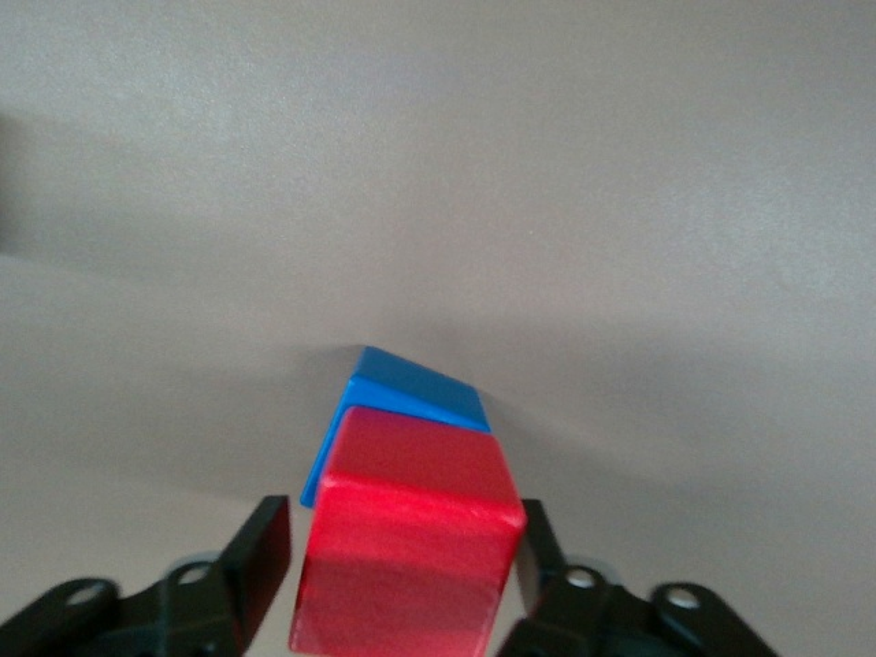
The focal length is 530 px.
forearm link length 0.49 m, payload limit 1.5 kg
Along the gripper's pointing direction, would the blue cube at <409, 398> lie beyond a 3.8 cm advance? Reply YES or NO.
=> NO
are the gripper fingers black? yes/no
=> yes, black
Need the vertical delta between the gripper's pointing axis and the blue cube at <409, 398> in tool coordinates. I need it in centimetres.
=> Just 3.5 cm up.
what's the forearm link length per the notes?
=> 0.49 m
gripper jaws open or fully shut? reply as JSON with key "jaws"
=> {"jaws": "open"}
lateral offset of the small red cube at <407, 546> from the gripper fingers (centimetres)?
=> My estimate is 0.2 cm to the right.
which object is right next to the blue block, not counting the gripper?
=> the red block
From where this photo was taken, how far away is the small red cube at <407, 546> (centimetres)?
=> About 12.7 cm.
